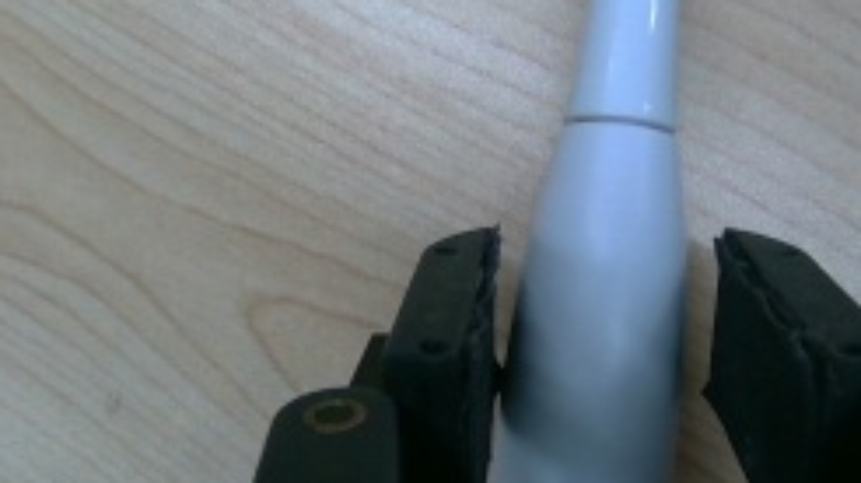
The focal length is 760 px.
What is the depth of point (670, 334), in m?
0.09
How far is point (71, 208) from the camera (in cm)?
12.3
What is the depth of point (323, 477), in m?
0.06
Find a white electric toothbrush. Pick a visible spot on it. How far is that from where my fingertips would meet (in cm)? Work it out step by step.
Where the fingertips would meet: at (600, 299), depth: about 11.2 cm
White electric toothbrush: at (607, 295), depth: about 8.7 cm
Ahead = object depth - fingertip depth = 8.7 - 11.2 = -2.5 cm
Right of the fingertips: about -0.1 cm
Down from the fingertips: about -0.2 cm
Total distance = sqrt(ahead^2 + right^2 + down^2) = sqrt((-2.5)^2 + (-0.1)^2 + (-0.2)^2) = 2.5 cm
